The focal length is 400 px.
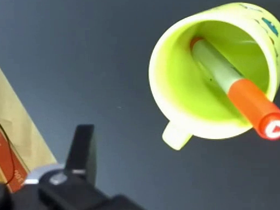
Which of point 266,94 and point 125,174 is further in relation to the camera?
point 125,174

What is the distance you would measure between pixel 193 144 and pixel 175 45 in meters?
0.133

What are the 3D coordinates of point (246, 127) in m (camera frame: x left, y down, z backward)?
(-0.070, 0.015, -0.266)

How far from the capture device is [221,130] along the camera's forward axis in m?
0.274

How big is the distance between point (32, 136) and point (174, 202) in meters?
1.131

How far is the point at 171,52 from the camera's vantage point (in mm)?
295

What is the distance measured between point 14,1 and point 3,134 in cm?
117.7

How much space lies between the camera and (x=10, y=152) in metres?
1.502

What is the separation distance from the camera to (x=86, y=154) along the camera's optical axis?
0.132 m

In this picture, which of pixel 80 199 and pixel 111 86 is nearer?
pixel 80 199

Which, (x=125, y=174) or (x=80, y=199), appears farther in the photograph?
(x=125, y=174)

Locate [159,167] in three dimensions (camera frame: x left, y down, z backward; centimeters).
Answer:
(-2.0, 6.5, -42.2)

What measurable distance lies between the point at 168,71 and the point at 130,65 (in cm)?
10.3

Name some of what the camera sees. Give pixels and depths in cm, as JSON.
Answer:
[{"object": "marker", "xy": [240, 89], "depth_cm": 25.5}]

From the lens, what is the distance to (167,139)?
315 mm

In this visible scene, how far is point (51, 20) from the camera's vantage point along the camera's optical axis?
0.418m

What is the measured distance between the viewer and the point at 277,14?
0.326 metres

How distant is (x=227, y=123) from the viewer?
0.277 meters
